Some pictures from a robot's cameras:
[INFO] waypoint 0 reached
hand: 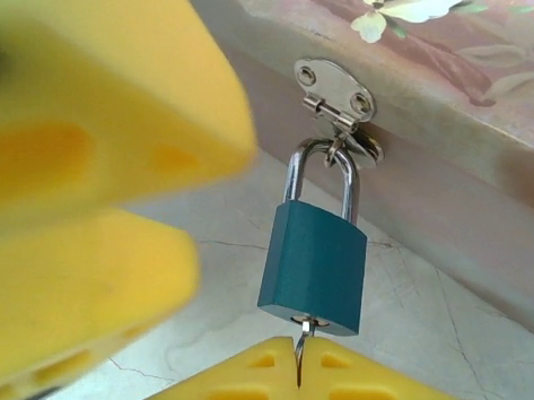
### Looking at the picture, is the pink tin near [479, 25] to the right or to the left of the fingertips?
Right.

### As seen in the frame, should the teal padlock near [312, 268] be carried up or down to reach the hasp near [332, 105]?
Up.

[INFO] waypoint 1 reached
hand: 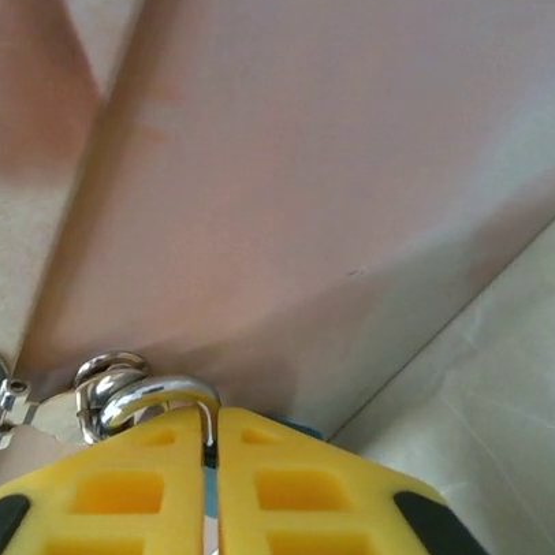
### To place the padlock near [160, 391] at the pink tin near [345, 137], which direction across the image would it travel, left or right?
Right.

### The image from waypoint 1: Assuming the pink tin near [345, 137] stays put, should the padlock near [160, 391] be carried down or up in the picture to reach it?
Up.

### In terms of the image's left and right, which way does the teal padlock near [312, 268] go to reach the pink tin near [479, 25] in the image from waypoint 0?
Right.

